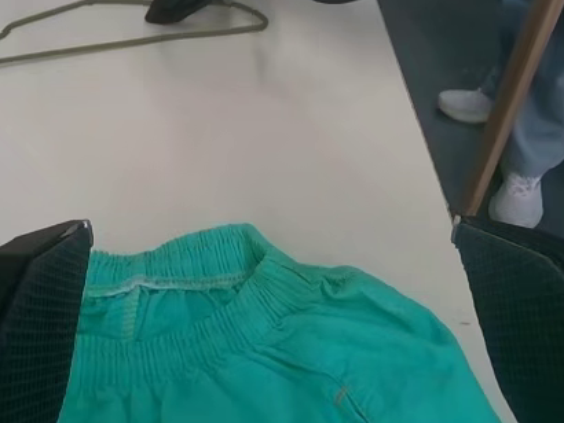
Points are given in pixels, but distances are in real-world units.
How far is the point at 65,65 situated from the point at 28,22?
81 mm

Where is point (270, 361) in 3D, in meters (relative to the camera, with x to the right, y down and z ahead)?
(-0.005, 0.059, 0.217)

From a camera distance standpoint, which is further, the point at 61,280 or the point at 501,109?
the point at 501,109

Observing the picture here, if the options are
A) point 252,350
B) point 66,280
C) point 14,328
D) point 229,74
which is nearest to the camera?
point 14,328

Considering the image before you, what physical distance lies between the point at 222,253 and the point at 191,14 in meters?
0.261

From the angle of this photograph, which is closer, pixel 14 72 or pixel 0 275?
pixel 0 275

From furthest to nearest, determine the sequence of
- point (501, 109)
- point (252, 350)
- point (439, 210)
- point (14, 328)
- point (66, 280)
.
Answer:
point (501, 109), point (439, 210), point (252, 350), point (66, 280), point (14, 328)

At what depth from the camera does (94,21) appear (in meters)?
0.428

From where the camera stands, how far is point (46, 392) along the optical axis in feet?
0.254

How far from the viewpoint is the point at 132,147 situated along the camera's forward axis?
0.327 metres

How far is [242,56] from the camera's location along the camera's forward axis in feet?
1.282

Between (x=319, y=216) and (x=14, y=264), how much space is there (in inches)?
8.79

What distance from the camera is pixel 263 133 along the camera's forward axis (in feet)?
1.101

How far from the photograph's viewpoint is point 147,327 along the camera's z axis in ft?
0.751

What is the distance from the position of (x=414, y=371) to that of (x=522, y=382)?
0.130 metres

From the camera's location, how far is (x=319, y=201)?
0.298m

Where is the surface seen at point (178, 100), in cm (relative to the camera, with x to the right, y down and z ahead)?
(-7.0, -7.5, 35.9)

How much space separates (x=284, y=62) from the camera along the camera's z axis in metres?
0.386

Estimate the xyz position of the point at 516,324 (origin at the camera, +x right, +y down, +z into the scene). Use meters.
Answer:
(0.036, 0.017, 0.087)

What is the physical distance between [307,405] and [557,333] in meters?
0.142

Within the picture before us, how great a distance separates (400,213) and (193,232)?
0.110m

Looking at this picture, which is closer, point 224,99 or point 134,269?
point 134,269

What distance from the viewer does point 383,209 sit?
0.294m
